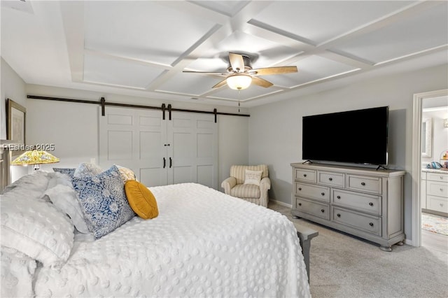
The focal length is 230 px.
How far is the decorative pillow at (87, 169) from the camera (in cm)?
201.2
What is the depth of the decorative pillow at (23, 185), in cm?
154.5
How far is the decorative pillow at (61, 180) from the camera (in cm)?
181.5
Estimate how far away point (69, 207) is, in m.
1.49
